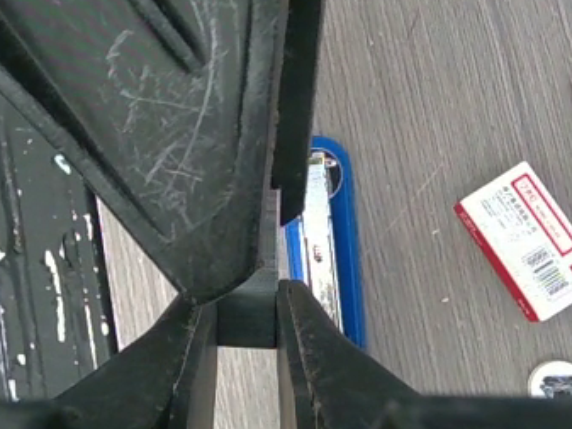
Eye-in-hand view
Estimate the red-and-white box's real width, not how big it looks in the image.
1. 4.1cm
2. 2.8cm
1

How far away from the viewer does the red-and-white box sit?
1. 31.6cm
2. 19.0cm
1

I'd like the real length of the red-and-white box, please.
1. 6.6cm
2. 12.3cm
1

